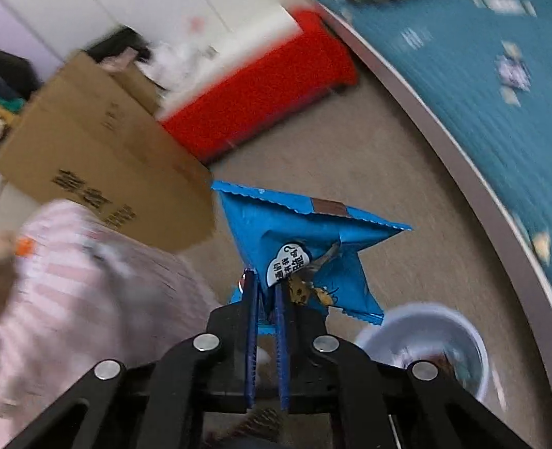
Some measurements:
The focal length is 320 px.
**Question:** Who is nearer to the camera, the blue snack bag near (306, 255) or pixel (149, 297)?
**Answer:** blue snack bag near (306, 255)

**Question:** Locate the white bin and estimate the distance from the camera (cm).
**Answer:** (425, 348), 62.8 cm

